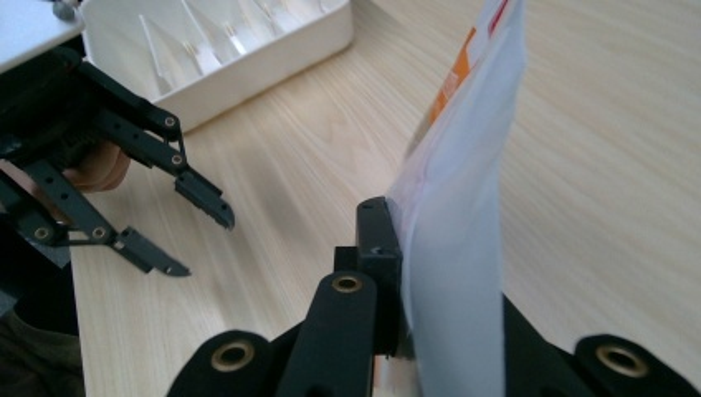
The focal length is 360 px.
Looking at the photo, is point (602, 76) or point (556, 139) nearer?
point (556, 139)

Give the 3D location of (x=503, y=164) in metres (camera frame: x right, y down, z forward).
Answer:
(0.116, -0.025, 0.270)

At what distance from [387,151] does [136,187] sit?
0.231 metres

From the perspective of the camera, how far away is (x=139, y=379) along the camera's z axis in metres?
0.235

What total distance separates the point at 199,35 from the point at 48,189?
12.03 inches

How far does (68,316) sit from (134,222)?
0.144m

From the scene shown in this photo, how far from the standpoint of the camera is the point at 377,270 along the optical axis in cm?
8.1

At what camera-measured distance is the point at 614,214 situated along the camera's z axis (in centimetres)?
23.5

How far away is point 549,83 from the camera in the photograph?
0.303 meters

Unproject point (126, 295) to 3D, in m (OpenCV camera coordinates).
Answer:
(-0.169, 0.074, 0.270)

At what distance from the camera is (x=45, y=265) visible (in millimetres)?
483

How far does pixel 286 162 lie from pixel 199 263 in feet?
0.353

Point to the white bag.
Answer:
[462, 191]

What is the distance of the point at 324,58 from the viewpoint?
14.50 inches

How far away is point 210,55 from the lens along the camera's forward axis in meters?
0.413

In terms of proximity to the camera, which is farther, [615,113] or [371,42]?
[371,42]

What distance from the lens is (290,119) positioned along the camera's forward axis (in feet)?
1.110
